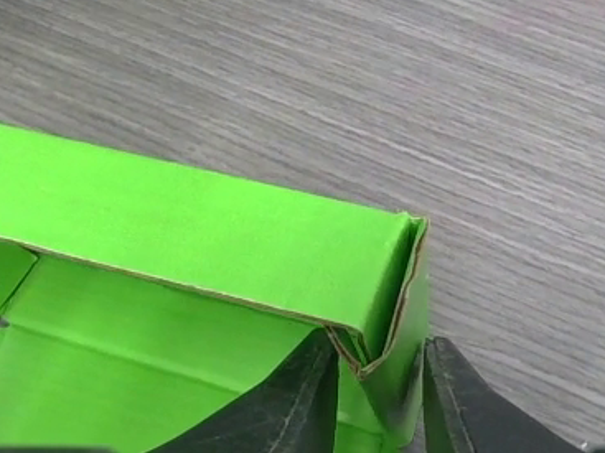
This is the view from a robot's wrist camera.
Tell which is farther away: the point at (x=73, y=356) or the point at (x=475, y=48). Probably the point at (x=475, y=48).
How far off is the point at (x=223, y=102) from whoever took this picture? Report lengths in millimetres. The depth is 228 mm.
Which is nearer in depth, the point at (x=218, y=391) or the point at (x=416, y=392)? Looks like the point at (x=416, y=392).
the depth at the point at (x=457, y=229)? Report lengths in millimetres. The depth is 194 mm.
How far are the point at (x=475, y=48) and the point at (x=457, y=229) from each other? Report lengths in millimetres. Roughly 72 mm.
I want to know how far the point at (x=548, y=262) is from the camera. Report lengths in millimetres. Maybe 185 mm.
Distance, the point at (x=223, y=102) to the point at (x=548, y=262)? Report lengths in millimetres. They're about 120 mm apart.
Estimate, in the real 3D scene, the distance from the point at (x=73, y=356) to the point at (x=416, y=392). Report lengths in millimetres. It's about 101 mm.
